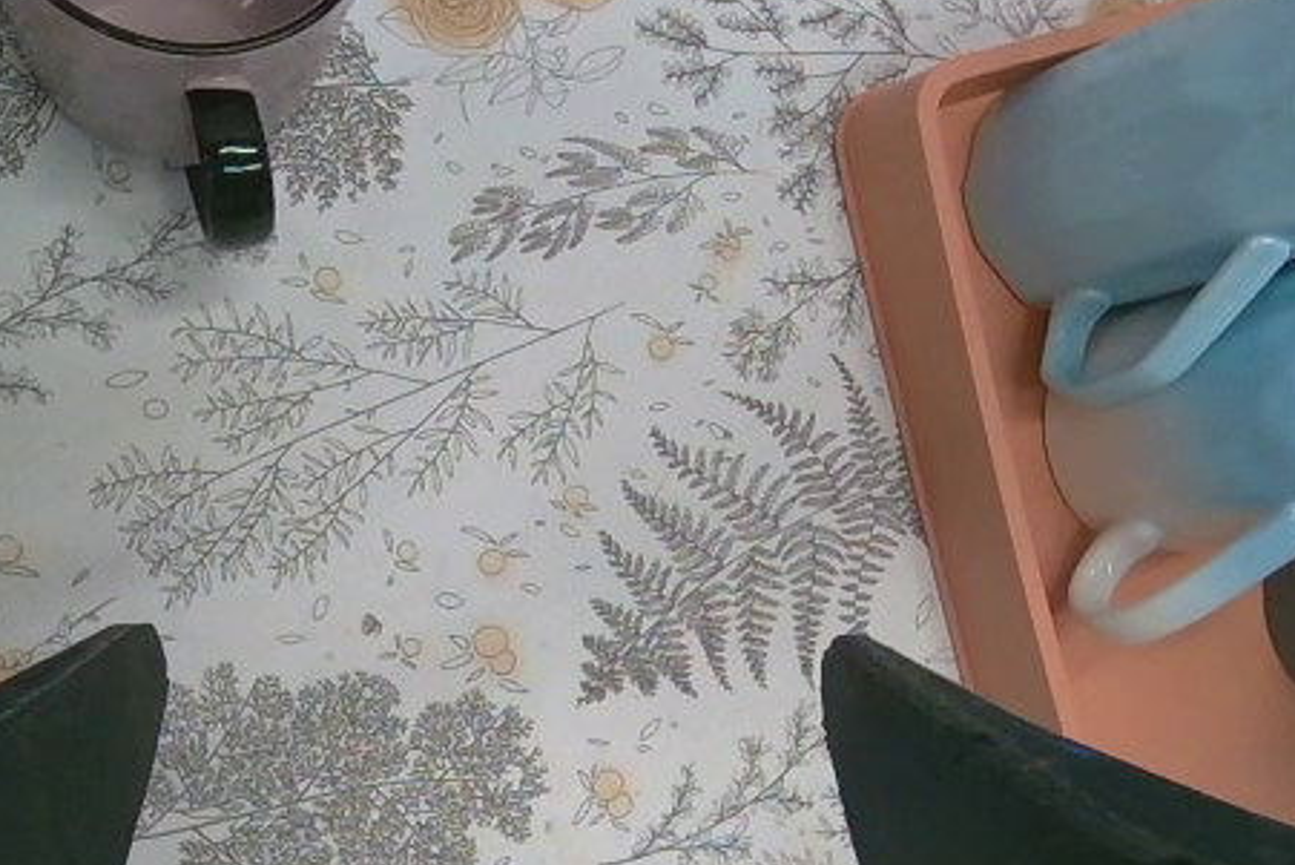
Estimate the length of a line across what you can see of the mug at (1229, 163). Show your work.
True size ≈ 7.9 cm
Endpoints: (1157, 21), (1281, 267)
Size in pixels = √((1281 − 1157)² + (267 − 21)²) = 275 px
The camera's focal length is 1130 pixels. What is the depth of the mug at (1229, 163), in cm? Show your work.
Depth = focal length × true size ÷ size in pixels = 1130 × 7.9 ÷ 275 = 32.5 cm
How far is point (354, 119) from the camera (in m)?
0.333
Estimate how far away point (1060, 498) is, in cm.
38.7
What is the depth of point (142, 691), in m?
0.144
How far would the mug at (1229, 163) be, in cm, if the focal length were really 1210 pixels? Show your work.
Depth = focal length × true size ÷ size in pixels = 1210 × 7.9 ÷ 275 = 34.8 cm
